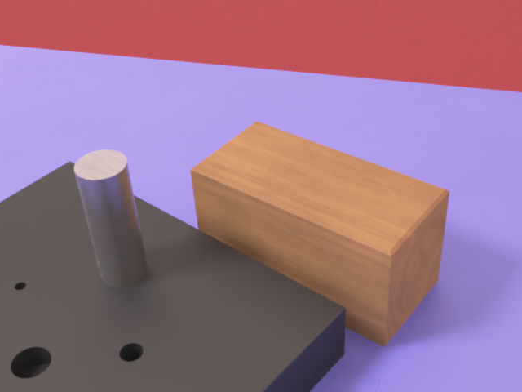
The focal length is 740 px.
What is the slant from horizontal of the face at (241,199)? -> 90 deg
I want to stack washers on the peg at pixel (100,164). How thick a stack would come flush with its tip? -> 2 in
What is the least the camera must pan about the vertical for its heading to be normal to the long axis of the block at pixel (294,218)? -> 38 deg
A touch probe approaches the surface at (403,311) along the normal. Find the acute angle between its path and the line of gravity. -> 90 deg
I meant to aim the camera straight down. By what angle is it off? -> 53 deg
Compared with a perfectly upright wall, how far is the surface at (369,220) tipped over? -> 90 deg
